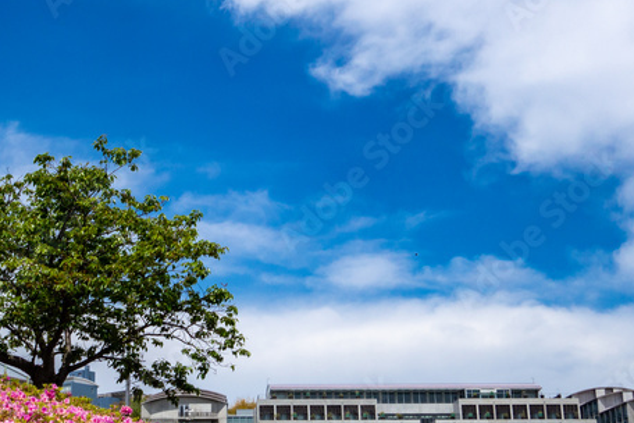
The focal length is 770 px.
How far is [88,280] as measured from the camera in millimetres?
20206

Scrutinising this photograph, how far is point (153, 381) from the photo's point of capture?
22824 mm

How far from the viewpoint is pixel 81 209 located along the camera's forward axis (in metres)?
22.6

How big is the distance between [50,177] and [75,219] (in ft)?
4.90

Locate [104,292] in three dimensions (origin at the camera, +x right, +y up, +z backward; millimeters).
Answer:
(-6023, -2325, -21059)

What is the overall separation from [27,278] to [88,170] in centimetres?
415

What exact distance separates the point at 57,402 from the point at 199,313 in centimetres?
1525

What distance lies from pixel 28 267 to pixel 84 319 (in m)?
2.22

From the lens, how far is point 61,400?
26.0 feet

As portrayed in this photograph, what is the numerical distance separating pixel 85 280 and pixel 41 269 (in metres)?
1.28

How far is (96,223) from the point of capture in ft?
72.8

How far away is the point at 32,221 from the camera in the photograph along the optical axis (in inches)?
832

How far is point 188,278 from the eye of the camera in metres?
22.4

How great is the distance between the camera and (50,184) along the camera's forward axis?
22.3 meters

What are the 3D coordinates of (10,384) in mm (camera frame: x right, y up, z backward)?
(-3332, -1892, -7933)

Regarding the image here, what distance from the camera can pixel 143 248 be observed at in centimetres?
2155

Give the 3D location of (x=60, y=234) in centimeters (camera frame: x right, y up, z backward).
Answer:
(-766, -71, -2201)

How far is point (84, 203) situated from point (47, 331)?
12.9ft
